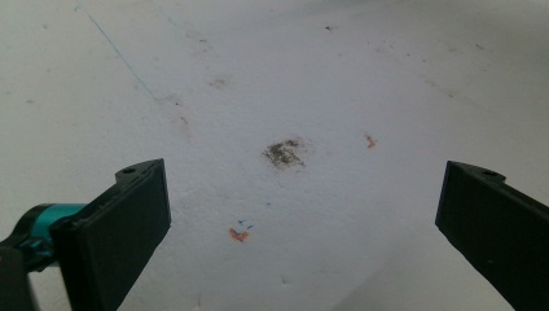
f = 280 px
From where the picture was taken, pixel column 364, row 267 is about 12 cm away.
From the camera's viewpoint, the closer of pixel column 207, row 171 and pixel column 482, row 130 is pixel column 207, row 171.
From the lens, pixel column 132, row 296 is about 11 cm away.
